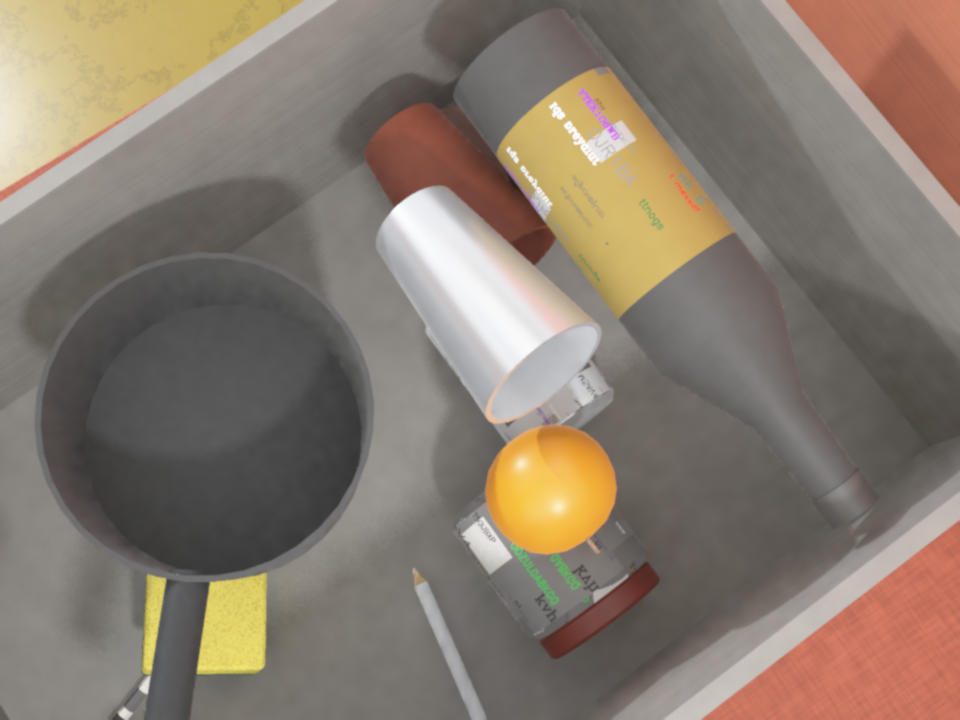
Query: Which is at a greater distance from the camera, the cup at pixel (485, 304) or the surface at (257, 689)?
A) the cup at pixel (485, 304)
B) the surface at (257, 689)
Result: B
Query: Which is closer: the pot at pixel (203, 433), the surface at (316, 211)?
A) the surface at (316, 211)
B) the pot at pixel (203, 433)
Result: B
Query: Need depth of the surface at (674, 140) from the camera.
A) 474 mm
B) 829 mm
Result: B
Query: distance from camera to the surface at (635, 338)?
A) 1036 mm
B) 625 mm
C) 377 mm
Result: B
